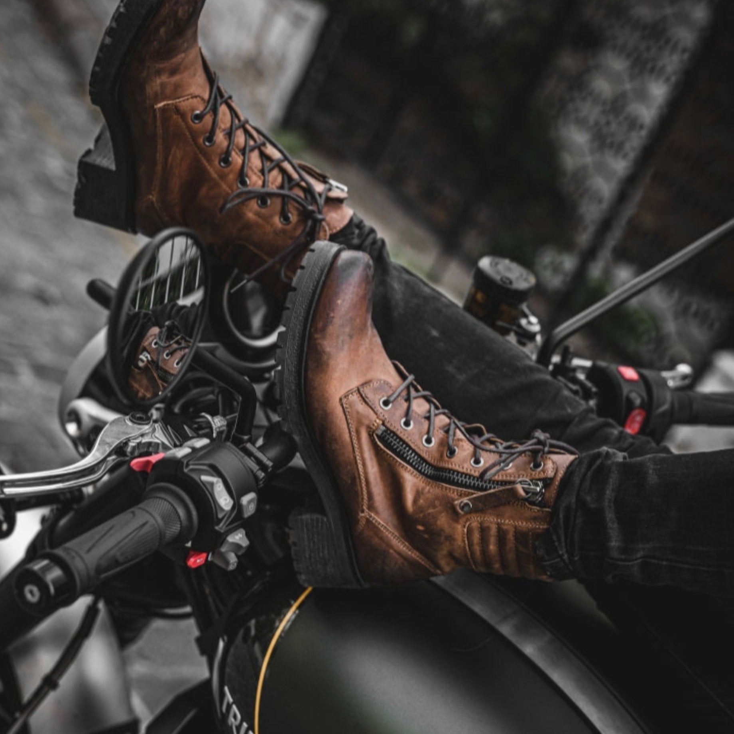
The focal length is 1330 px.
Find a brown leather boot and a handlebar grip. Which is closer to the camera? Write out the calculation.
Brown leather boot: at (192, 138), depth ≈ 115.8 cm
Handlebar grip: at (107, 550), depth ≈ 83.0 cm
Depths: 83.0 < 115.8
Closer to the camera: handlebar grip
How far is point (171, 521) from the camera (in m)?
0.863
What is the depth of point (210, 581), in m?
1.104
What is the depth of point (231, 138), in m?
1.181
